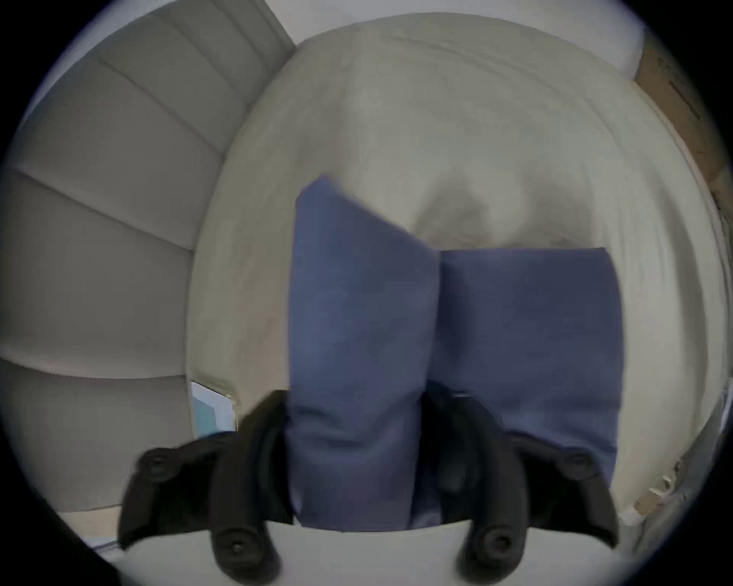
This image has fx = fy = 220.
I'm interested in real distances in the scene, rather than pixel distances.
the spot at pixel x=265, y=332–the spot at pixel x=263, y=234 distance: 9.1 centimetres
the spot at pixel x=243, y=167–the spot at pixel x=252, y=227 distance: 11.6 centimetres
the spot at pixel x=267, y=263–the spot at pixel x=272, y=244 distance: 1.8 centimetres
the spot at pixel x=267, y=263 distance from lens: 17.6 centimetres
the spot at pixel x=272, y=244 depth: 17.8 centimetres
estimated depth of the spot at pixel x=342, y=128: 18.3 centimetres
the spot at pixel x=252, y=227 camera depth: 19.2 centimetres
